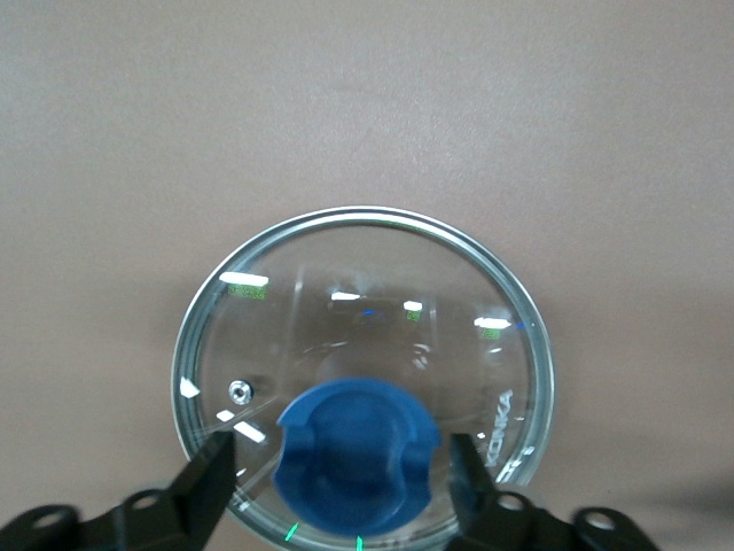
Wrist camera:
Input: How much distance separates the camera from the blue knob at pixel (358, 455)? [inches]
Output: 6.3
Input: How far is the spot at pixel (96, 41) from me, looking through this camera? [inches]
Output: 7.2
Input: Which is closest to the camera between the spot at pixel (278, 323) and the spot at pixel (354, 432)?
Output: spot at pixel (354, 432)
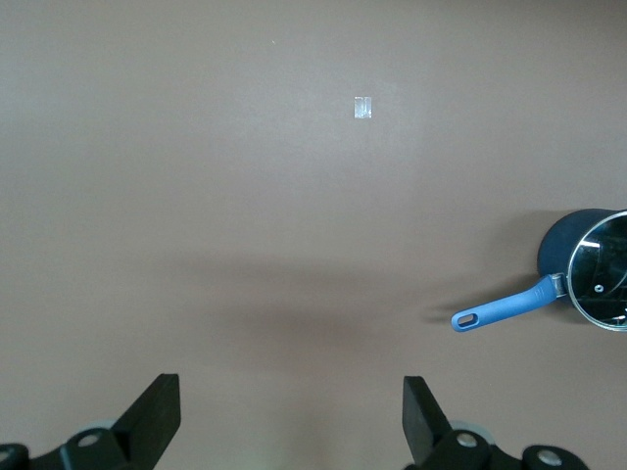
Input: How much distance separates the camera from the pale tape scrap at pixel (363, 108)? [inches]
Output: 22.1
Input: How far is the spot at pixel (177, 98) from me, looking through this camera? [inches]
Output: 21.9
